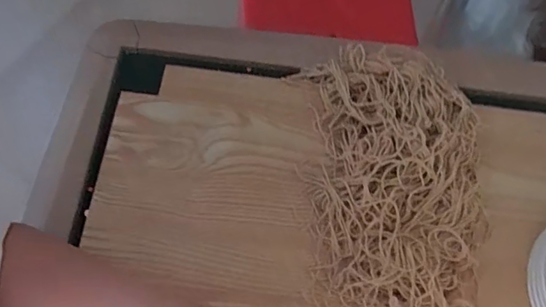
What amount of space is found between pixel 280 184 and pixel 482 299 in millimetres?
222

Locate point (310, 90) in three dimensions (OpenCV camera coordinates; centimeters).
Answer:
(4.1, -6.9, 55.2)

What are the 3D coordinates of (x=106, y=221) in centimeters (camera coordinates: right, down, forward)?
(-16.7, 6.8, 48.6)

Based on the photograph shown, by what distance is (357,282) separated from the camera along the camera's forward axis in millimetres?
456

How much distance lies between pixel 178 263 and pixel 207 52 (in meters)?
0.25

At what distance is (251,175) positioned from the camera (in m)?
0.52

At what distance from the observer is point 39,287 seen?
30.4 cm

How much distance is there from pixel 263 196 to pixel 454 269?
19.3cm

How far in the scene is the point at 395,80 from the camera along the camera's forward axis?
1.673 feet

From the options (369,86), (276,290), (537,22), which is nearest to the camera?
(276,290)

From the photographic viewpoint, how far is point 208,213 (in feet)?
1.61

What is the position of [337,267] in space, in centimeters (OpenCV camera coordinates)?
(6.1, 10.8, 46.8)

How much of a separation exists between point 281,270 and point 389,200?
0.401ft

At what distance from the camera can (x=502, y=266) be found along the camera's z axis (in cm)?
49.4

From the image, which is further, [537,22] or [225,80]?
[537,22]

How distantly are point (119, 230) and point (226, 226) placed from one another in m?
0.11

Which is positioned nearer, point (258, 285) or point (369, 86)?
point (258, 285)

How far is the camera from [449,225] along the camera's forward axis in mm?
470

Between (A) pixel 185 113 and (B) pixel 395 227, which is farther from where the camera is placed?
(A) pixel 185 113

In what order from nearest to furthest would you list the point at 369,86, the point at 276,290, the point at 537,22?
the point at 276,290, the point at 369,86, the point at 537,22

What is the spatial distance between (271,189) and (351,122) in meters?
0.11

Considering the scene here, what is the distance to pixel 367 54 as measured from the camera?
53.2 centimetres

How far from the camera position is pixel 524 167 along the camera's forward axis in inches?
21.14
